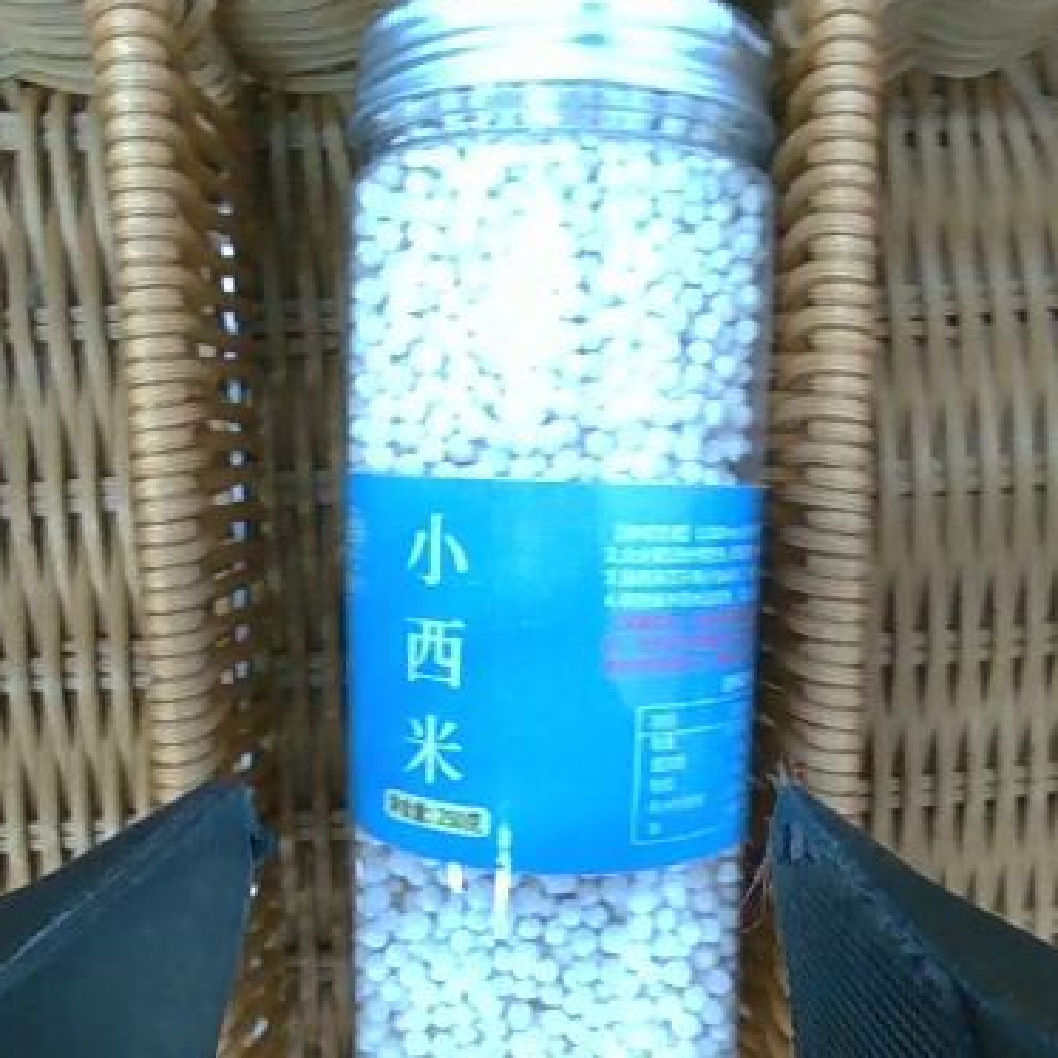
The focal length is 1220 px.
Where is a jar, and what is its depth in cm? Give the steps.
Pixel: (563, 199)
Opposite edges: (346, 560), (757, 569)
Apparent size = √((757 − 346)² + (569 − 560)²) = 411 px
Physical size ≈ 5.5 cm
Depth = focal length × physical size / apparent size = 1220 × 5.5 / 411 = 16.3 cm
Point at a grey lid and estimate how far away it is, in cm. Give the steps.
Pixel: (636, 35)
Opposite edges: (362, 61), (767, 47)
Apparent size = √((767 − 362)² + (61 − 47)²) = 405 px
Physical size ≈ 5.2 cm
Depth = focal length × physical size / apparent size = 1220 × 5.2 / 405 = 15.7 cm
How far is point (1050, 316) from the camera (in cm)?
20.9
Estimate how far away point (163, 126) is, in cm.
14.6
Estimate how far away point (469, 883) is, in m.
0.160
